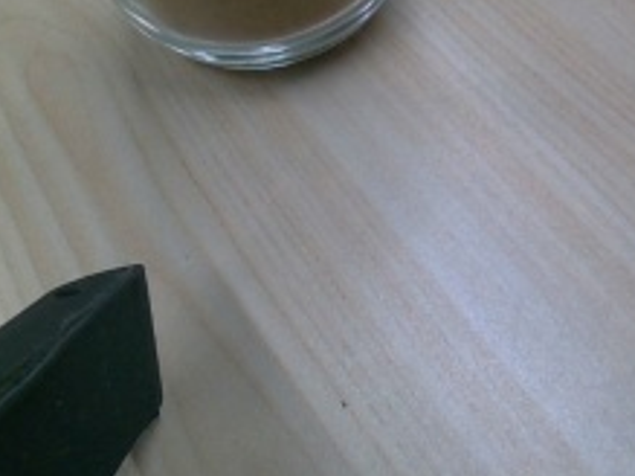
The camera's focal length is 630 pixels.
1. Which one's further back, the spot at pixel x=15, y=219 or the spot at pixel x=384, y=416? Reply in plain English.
The spot at pixel x=15, y=219 lies farther out.
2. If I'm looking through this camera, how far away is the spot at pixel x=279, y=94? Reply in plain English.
That's 0.173 metres.
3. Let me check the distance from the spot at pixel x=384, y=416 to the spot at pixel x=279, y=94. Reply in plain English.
0.091 metres or so.
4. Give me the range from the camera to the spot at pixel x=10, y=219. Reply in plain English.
0.164 metres from the camera.
